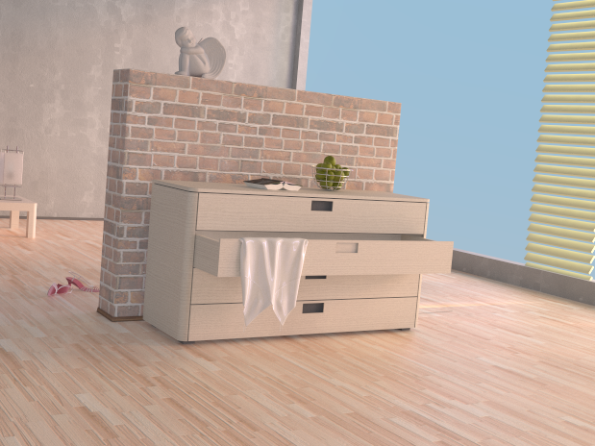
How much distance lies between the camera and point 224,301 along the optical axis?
3374mm

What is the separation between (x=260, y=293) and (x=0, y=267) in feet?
6.89

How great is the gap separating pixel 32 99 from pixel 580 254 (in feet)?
14.4

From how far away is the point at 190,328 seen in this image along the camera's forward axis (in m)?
3.32

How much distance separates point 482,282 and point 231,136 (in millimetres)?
2462

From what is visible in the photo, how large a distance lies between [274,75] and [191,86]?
14.4 feet

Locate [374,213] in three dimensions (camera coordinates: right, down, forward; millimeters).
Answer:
(335, -40, 3694)

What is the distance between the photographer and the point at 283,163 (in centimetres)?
395

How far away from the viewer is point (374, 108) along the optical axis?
418 cm

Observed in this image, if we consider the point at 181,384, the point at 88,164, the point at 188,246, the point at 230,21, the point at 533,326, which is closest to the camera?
the point at 181,384

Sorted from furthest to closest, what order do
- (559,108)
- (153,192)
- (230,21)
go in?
(230,21)
(559,108)
(153,192)

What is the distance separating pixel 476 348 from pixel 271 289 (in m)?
1.03

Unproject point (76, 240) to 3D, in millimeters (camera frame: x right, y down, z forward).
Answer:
(-1524, 123, 5976)

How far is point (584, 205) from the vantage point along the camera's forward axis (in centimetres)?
512

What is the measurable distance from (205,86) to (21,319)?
4.05 ft

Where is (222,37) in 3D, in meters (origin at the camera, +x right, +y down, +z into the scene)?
(-0.67, -1.66, 7.68)

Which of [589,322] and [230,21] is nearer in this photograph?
[589,322]

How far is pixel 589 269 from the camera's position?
5.08 m

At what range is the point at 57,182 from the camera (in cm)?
710

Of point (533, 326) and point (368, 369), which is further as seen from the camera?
point (533, 326)

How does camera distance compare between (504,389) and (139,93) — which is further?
(139,93)

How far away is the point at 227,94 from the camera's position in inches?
148

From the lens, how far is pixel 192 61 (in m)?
3.73
